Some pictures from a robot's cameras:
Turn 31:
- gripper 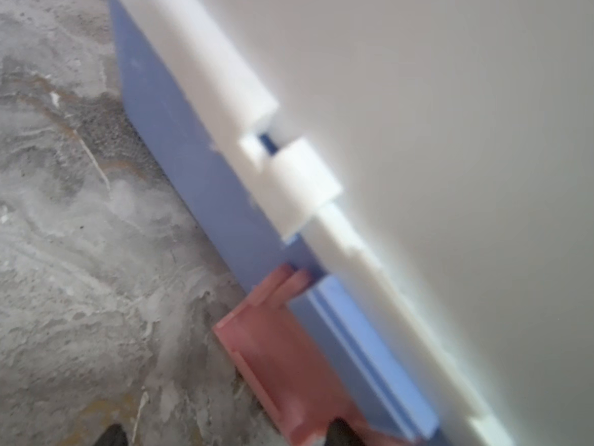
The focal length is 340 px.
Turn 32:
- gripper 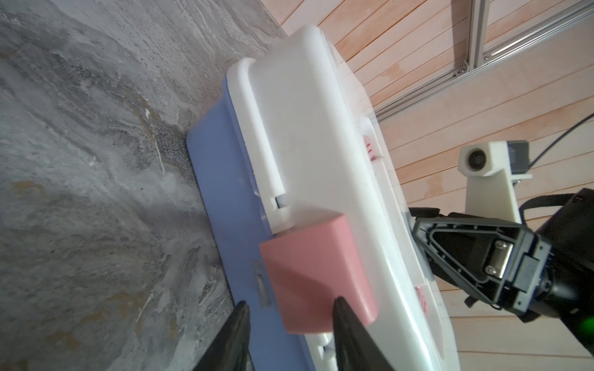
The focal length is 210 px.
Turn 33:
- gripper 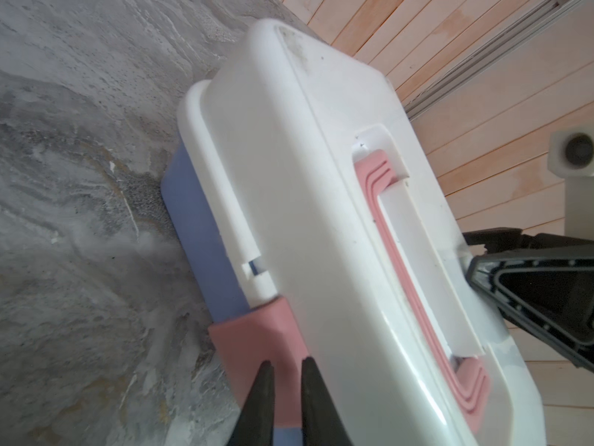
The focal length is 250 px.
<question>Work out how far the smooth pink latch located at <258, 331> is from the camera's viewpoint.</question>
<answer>The smooth pink latch located at <258, 331> sits 10.7 centimetres from the camera.</answer>
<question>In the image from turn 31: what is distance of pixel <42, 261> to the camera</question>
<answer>Pixel <42, 261> lies at roughly 10.9 centimetres from the camera.</answer>
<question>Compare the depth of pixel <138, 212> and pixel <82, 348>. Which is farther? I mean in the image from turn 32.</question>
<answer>Of the pair pixel <138, 212> and pixel <82, 348>, the one farther out is pixel <138, 212>.</answer>
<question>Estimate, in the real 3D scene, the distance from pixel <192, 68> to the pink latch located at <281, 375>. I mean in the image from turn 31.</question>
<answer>Between pixel <192, 68> and the pink latch located at <281, 375>, the distance is 8.5 centimetres.</answer>
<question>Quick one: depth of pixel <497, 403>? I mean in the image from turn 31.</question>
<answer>Seen from the camera, pixel <497, 403> lies at a depth of 6.0 centimetres.</answer>
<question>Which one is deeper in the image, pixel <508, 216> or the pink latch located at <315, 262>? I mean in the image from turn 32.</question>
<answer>When the pink latch located at <315, 262> and pixel <508, 216> are compared by camera distance, the farther is pixel <508, 216>.</answer>
